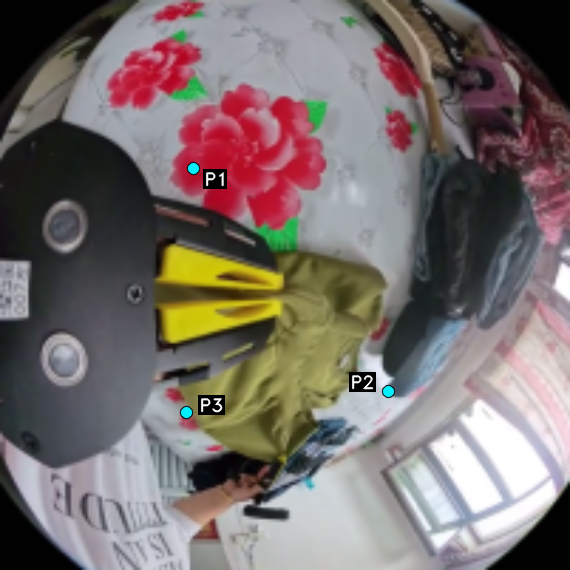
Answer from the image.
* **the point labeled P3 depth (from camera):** 48 cm.
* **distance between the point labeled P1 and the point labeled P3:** 67 cm.
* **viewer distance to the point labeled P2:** 62 cm.
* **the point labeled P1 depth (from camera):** 25 cm.
